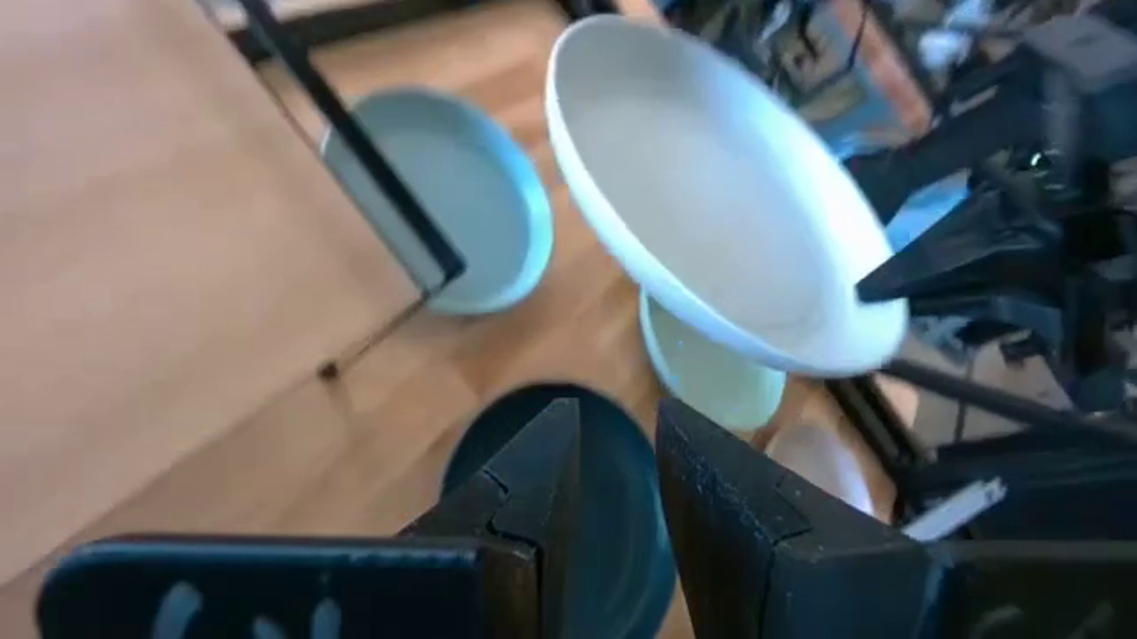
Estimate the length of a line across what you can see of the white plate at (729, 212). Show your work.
True size ≈ 18.8 cm
Edges: (558, 40), (881, 363)
Size in pixels = √((881 - 558)² + (363 - 40)²) = 457 px
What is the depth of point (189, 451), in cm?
17.9
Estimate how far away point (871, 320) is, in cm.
26.8
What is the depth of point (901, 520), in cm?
70.6
